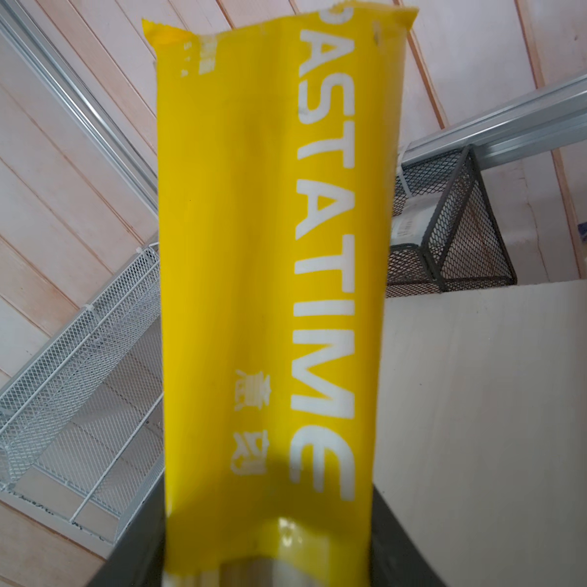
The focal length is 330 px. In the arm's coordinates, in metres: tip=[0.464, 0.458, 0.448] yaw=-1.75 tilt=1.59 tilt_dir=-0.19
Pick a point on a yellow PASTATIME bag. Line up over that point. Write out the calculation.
Yellow PASTATIME bag: at (279, 96)
Spot straight below the gripper: below the image
Gap right in the image ≈ 0.059 m
Gap up in the image ≈ 0.014 m
Image right, in the arm's axes = (cos(yaw), sin(yaw)) = (cos(-1.75), sin(-1.75)) = (-0.178, -0.984)
Image up, in the arm's axes = (-sin(yaw), cos(yaw)) = (0.984, -0.178)
Move = gap right × image right + gap up × image up = 0.059 × (-0.178, -0.984) + 0.014 × (0.984, -0.178) = (0.003, -0.061) m
New position = tip + move = (0.464, 0.458) + (0.003, -0.061) = (0.467, 0.397) m
Length of the move = √(0.003² + (-0.061)²) = 0.061 m
Lined up to begin with (within 0.02 m)? 0.061 ≥ 0.02, so no
